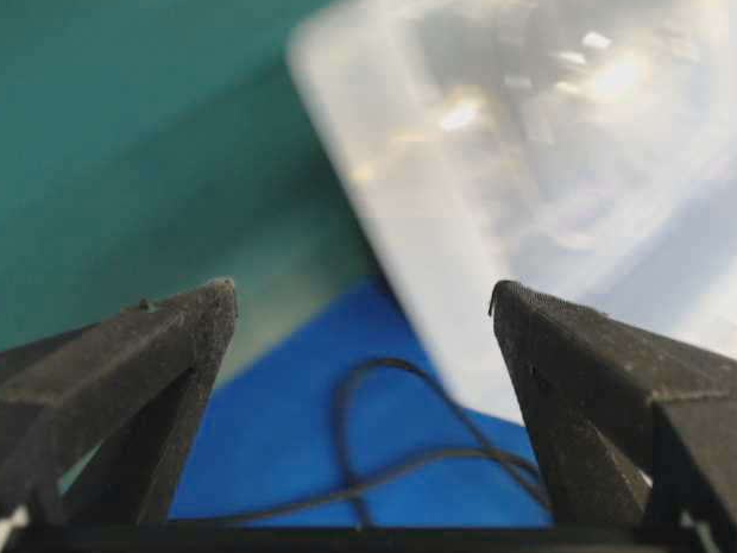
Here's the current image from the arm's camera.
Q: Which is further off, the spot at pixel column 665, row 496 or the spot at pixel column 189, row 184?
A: The spot at pixel column 189, row 184.
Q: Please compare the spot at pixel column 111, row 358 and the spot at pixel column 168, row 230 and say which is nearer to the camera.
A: The spot at pixel column 111, row 358.
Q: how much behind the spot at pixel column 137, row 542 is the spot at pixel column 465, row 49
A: 244 mm.
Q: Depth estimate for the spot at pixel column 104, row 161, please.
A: 266 mm.
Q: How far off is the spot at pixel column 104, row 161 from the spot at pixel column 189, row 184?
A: 36 mm.
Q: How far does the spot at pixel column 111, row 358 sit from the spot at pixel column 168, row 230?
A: 197 mm.
